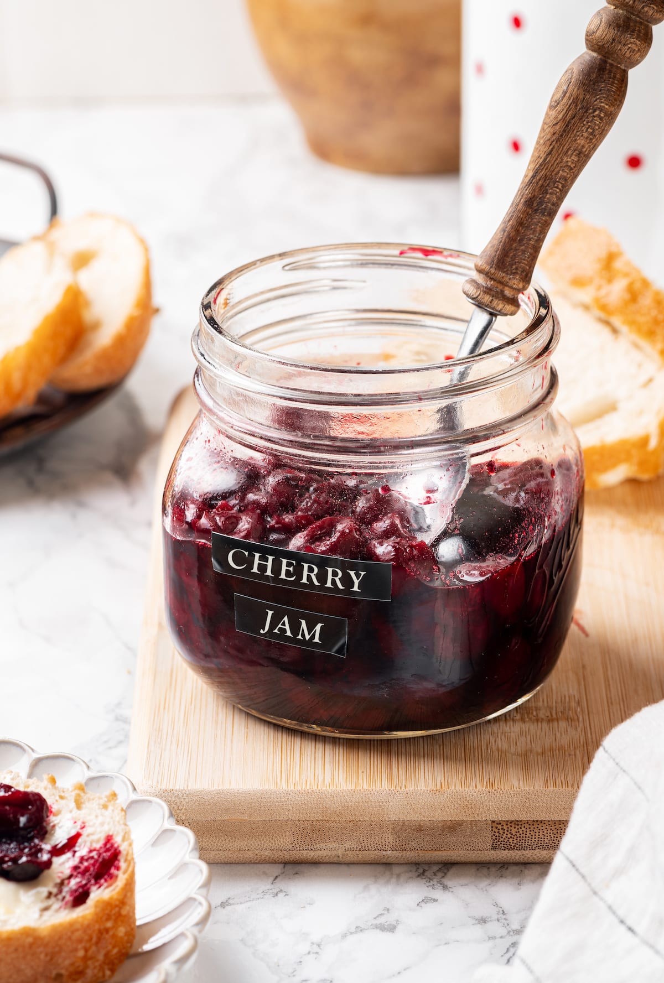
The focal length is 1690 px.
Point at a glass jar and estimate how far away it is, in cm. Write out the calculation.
Pixel: (372, 495)
Endpoints: (352, 248), (388, 736)
Apparent size = √((388 - 352)² + (736 - 248)²) = 489 px
True size ≈ 10.5 cm
Depth = focal length · true size / apparent size = 1690 · 10.5 / 489 = 36.3 cm
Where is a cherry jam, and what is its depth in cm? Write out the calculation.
Pixel: (400, 639)
Endpoints: (167, 594), (577, 586)
Apparent size = √((577 - 167)² + (594 - 586)²) = 410 px
True size ≈ 8.8 cm
Depth = focal length · true size / apparent size = 1690 · 8.8 / 410 = 36.3 cm
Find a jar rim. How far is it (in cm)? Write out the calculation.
Pixel: (364, 256)
Endpoints: (202, 303), (550, 310)
Apparent size = √((550 - 202)² + (310 - 303)²) = 348 px
True size ≈ 8.1 cm
Depth = focal length · true size / apparent size = 1690 · 8.1 / 348 = 39.3 cm
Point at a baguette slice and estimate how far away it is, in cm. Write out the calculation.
Pixel: (105, 299)
Endpoints: (103, 385), (105, 216)
Apparent size = √((105 - 103)² + (385 - 216)²) = 169 px
True size ≈ 5.2 cm
Depth = focal length · true size / apparent size = 1690 · 5.2 / 169 = 52.0 cm
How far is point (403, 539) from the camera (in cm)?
35.4
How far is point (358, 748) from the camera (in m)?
0.383
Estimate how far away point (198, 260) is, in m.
0.694
